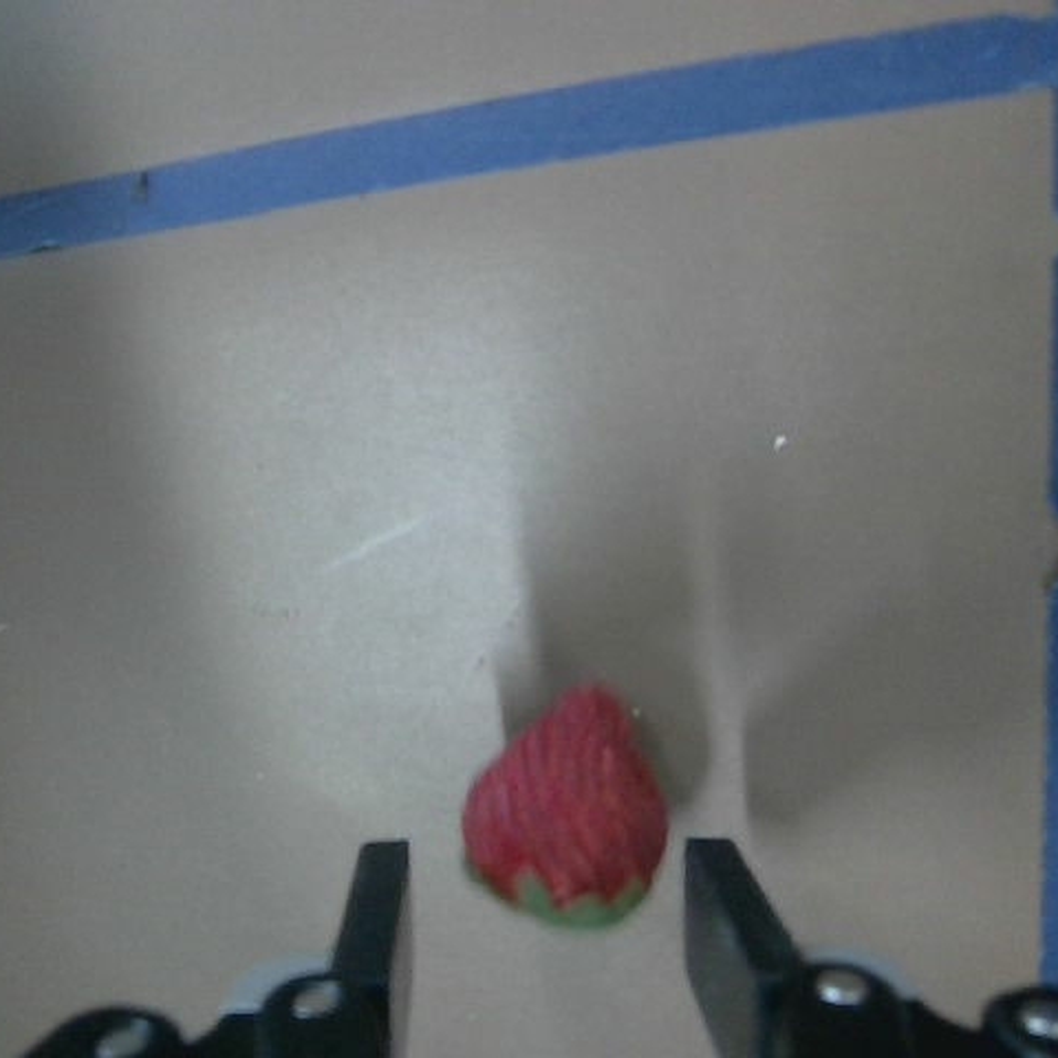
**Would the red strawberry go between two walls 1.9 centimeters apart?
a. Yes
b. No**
b. No

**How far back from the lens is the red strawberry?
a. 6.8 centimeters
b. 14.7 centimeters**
b. 14.7 centimeters

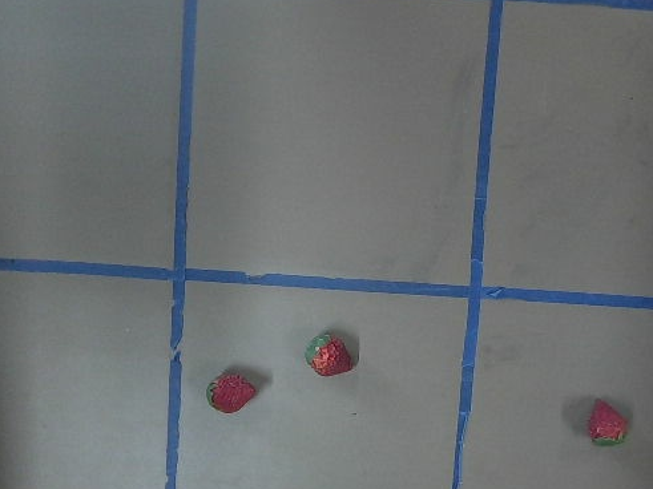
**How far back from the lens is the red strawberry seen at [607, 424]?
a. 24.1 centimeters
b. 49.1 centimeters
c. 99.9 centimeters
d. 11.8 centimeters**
b. 49.1 centimeters

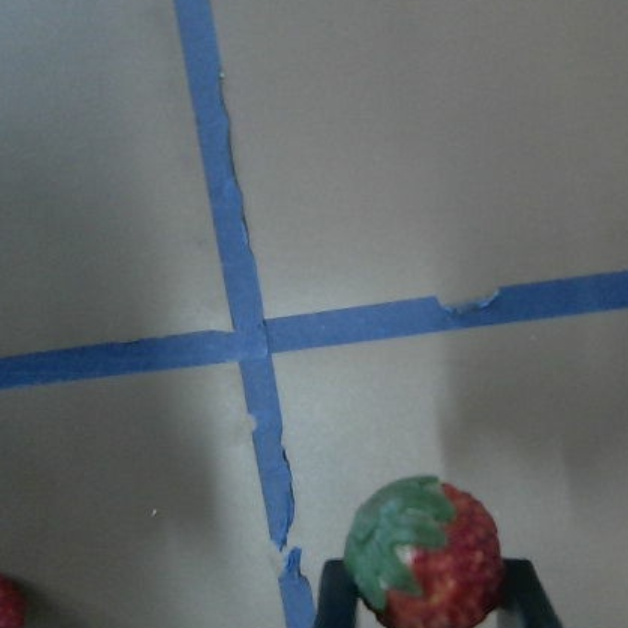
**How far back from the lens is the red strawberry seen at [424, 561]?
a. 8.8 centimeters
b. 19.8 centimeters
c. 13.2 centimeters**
c. 13.2 centimeters

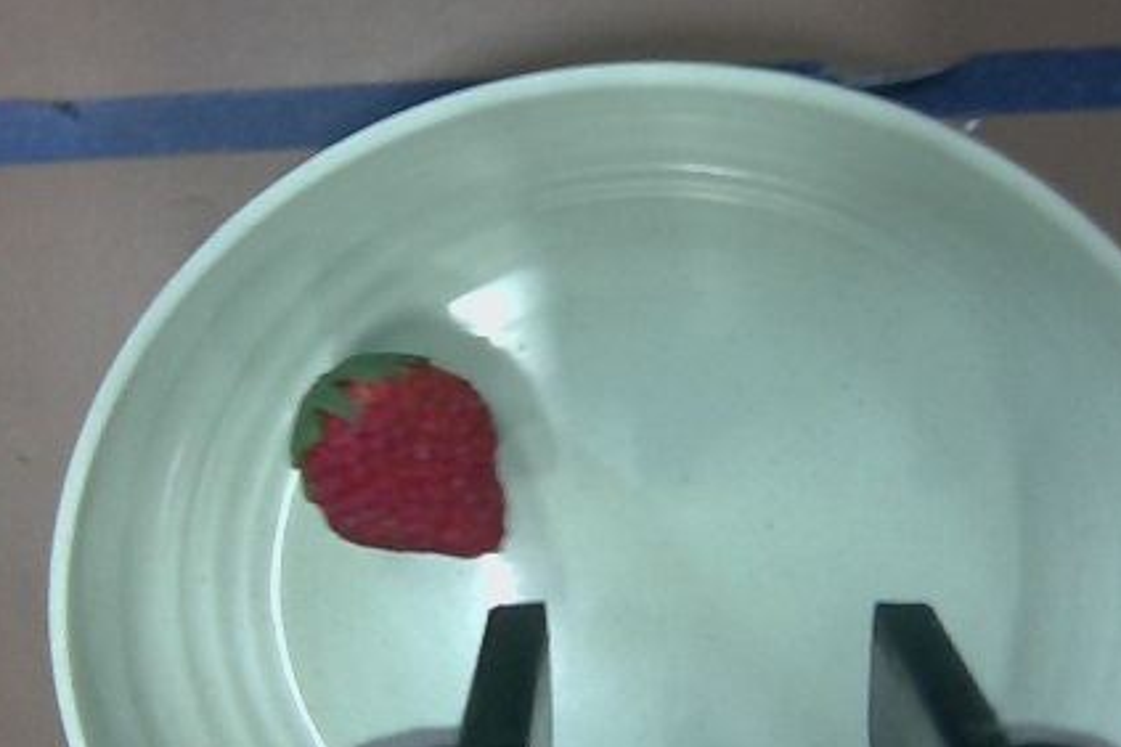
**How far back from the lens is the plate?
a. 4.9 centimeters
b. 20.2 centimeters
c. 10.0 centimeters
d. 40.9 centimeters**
b. 20.2 centimeters

